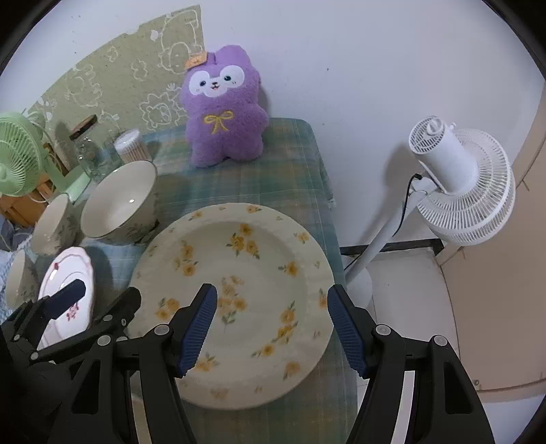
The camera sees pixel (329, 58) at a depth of 28.5 cm.
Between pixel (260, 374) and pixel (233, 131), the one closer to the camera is pixel (260, 374).
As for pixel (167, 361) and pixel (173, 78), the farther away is pixel (173, 78).
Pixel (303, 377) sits 13.4 cm from the camera.
